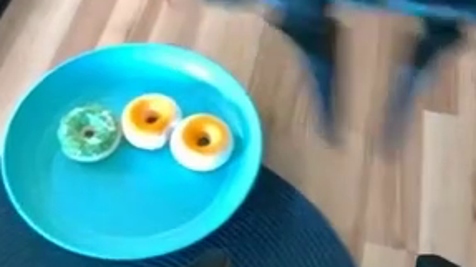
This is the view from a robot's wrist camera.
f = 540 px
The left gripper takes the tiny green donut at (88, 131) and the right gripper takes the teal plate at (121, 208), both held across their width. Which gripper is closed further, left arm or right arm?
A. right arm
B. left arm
B

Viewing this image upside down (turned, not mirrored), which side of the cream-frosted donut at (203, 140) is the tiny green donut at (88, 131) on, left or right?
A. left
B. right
B

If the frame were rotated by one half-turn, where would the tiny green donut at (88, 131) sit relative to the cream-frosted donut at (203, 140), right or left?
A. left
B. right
B

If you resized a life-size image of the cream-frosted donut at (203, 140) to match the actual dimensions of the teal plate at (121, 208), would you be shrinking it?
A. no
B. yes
A

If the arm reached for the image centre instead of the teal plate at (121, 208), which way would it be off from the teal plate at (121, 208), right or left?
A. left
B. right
B

